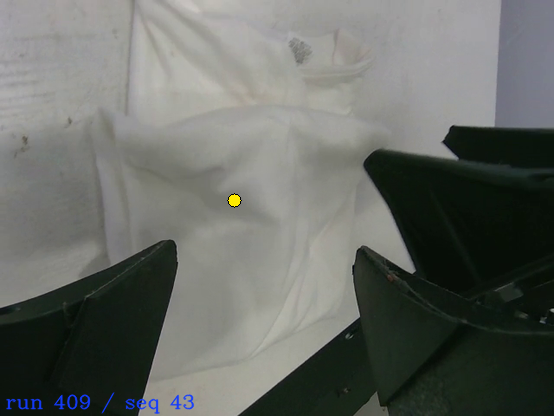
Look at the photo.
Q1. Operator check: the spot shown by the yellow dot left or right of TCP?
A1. left

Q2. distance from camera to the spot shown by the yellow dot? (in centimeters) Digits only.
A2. 20.5

